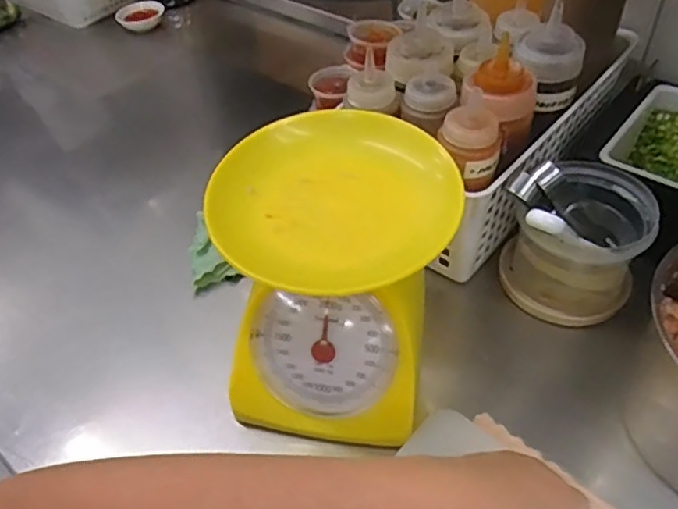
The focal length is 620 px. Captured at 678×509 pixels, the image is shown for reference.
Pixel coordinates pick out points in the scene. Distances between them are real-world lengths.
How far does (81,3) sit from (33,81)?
33.5 cm

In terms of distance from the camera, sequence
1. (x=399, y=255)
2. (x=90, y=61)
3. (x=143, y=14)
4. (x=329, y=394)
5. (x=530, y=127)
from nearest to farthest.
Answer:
(x=399, y=255)
(x=329, y=394)
(x=530, y=127)
(x=143, y=14)
(x=90, y=61)

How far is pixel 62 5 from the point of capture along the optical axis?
3.024 ft

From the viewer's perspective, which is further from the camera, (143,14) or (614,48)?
(143,14)

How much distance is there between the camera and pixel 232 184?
42.3 centimetres

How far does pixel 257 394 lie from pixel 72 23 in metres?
0.81

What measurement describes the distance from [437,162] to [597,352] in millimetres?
243

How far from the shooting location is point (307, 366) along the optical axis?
45.5 cm

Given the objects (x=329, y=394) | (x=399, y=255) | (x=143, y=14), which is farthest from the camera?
(x=143, y=14)

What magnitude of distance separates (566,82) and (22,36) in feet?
2.96

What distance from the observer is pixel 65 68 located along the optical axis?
118.9cm

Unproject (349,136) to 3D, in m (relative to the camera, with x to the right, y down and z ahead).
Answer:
(0.007, -0.081, 0.424)

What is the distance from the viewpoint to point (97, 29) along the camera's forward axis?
1.06 metres

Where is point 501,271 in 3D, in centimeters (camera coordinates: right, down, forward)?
(14.5, 1.5, 55.3)

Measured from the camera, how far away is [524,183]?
46.3 cm

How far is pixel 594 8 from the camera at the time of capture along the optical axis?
1.793 ft

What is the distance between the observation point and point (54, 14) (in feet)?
3.17

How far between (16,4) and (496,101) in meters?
0.90

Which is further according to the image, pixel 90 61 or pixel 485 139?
pixel 90 61

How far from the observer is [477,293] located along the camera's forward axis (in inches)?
21.90

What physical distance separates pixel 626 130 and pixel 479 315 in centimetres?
20.8

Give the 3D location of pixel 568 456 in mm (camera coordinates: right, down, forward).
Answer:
(193, 170, 523)

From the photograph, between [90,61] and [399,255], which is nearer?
[399,255]
